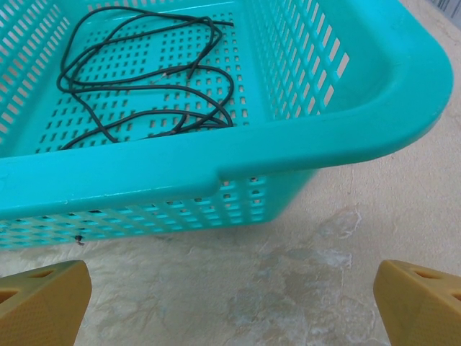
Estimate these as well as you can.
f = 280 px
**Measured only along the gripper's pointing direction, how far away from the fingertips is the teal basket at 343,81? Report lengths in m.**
approximately 0.039 m

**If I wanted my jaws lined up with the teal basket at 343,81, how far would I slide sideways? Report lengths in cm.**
right 4.1 cm

